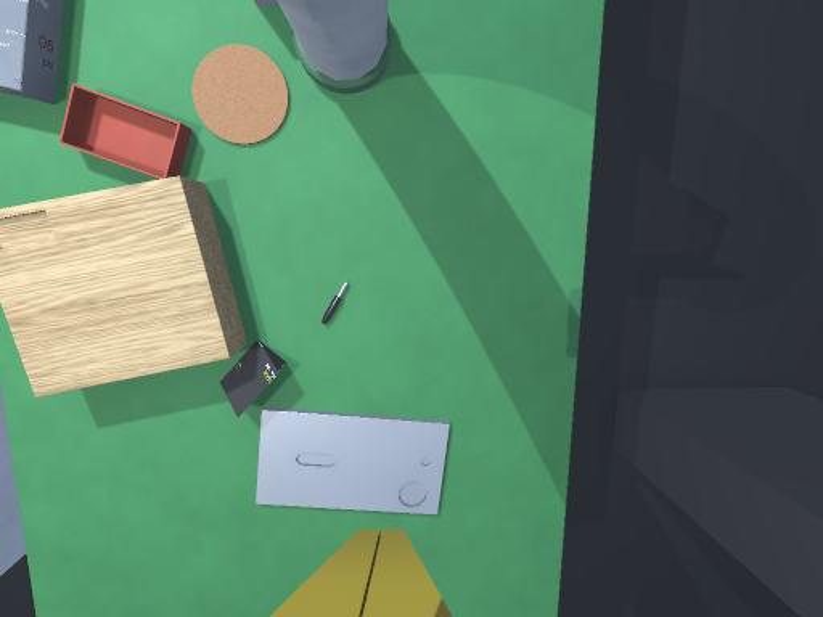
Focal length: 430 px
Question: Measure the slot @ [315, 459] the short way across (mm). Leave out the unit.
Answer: 15

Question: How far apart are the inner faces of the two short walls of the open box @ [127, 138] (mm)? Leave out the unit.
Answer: 88

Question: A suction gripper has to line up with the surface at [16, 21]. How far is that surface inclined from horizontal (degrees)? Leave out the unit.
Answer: 1

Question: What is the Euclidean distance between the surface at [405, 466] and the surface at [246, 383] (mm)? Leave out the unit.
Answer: 190

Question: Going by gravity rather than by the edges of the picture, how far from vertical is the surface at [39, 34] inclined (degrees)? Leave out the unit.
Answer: 0

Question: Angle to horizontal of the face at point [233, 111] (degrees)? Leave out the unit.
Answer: 0

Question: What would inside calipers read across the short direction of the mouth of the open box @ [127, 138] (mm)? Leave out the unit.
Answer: 49

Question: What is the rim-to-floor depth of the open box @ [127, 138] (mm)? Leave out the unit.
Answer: 23

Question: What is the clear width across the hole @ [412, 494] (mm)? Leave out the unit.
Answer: 32

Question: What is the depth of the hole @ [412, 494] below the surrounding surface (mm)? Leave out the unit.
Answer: 5

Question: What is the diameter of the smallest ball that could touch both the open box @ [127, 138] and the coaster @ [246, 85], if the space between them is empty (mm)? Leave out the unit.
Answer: 13

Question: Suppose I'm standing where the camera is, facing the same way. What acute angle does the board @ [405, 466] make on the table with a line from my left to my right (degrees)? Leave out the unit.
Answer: 7

